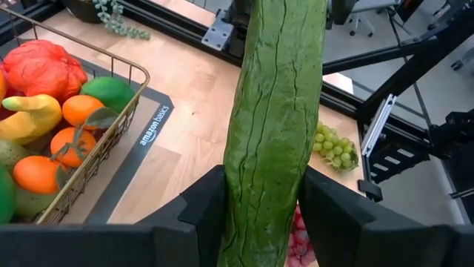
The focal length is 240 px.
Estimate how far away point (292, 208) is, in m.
0.09
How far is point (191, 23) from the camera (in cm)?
58.7
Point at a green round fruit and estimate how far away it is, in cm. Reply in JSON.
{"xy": [106, 88], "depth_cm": 28.8}
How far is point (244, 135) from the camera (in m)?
0.09
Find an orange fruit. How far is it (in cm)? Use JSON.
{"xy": [81, 104], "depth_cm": 26.0}
